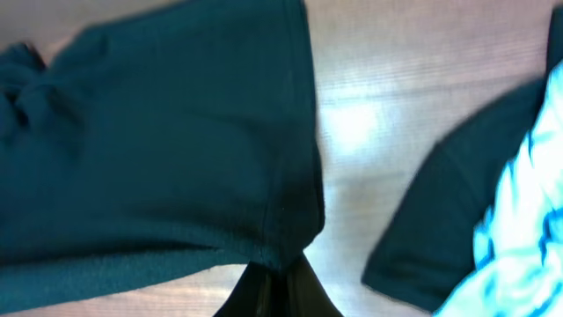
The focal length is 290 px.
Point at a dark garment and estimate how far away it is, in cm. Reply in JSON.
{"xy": [420, 263], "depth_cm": 29.6}
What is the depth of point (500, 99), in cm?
28.2
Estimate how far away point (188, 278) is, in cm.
36.3
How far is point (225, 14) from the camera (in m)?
0.342
